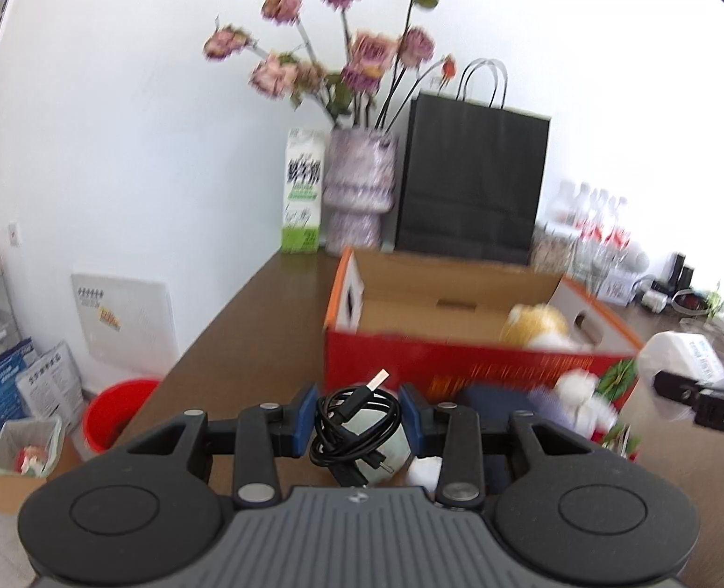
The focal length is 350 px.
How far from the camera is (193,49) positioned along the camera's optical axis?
59.9 centimetres

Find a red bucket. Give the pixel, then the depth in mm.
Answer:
[114,413], 815 mm

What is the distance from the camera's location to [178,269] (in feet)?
2.69

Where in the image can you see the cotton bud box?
(689, 357)

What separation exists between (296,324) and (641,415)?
1.396 feet

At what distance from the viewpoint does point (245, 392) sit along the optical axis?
288mm

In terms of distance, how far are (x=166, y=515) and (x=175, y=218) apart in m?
0.87

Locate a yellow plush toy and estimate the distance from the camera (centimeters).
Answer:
(535,322), 34.3 centimeters

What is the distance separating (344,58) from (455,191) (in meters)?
0.36

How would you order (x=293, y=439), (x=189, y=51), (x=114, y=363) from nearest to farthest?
(x=293, y=439)
(x=189, y=51)
(x=114, y=363)

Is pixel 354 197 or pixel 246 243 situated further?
pixel 246 243

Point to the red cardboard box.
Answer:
(456, 362)

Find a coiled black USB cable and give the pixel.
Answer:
[336, 415]

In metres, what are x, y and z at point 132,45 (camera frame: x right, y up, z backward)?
(-0.592, 0.655, -0.582)

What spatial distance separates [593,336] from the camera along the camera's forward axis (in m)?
0.37

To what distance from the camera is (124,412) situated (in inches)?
33.33

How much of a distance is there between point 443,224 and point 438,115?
0.20 m

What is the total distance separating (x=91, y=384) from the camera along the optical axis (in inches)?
40.87

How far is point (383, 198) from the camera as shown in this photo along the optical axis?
618 mm

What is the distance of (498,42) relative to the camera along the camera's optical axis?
55.9 cm

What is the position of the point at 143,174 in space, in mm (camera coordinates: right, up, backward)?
(-555, 309, -725)

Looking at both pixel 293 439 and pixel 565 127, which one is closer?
pixel 293 439
